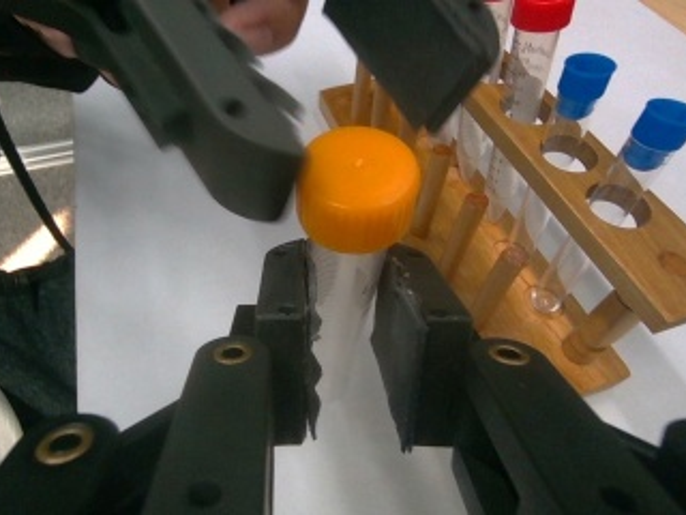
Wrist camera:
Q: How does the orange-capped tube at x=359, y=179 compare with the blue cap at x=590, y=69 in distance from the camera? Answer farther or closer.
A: Closer.
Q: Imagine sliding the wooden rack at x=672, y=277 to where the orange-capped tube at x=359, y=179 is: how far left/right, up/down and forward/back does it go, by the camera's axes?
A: Left by 11.6 centimetres, up by 1.8 centimetres, back by 8.8 centimetres.
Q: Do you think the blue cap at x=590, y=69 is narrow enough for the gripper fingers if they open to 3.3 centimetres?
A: Yes.
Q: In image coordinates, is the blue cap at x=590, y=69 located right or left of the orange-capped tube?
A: Right.
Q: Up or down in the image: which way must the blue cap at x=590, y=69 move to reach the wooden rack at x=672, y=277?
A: Down.
